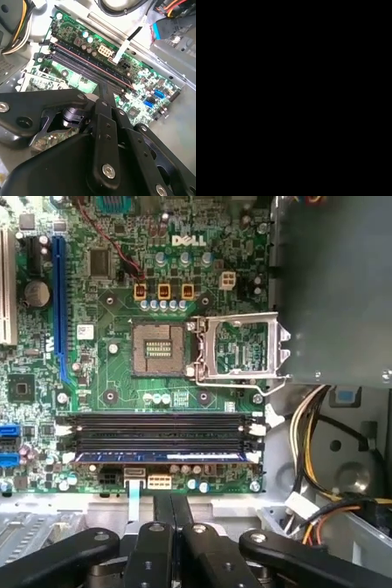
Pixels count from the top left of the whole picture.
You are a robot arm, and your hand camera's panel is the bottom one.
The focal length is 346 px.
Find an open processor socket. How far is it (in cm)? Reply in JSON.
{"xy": [162, 349], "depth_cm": 27.4}
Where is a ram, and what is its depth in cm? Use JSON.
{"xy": [162, 455], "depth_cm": 26.6}
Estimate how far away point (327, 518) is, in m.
0.253
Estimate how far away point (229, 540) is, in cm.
11.1
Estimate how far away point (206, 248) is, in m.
0.267
